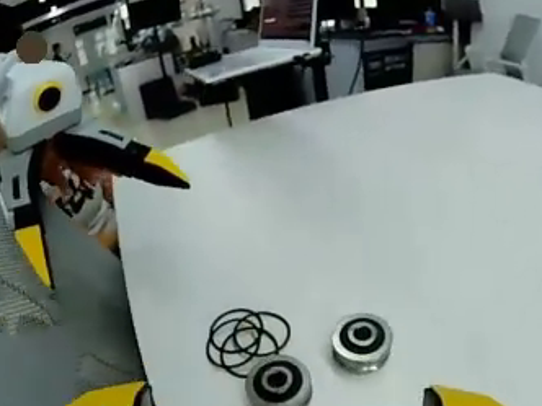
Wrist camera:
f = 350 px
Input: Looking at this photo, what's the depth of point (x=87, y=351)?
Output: 23.7 centimetres
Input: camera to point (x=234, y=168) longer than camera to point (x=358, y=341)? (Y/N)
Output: Y
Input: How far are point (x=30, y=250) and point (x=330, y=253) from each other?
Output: 25.4 centimetres
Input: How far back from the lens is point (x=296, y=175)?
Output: 45.1 centimetres
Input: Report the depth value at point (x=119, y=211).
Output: 44.5 centimetres
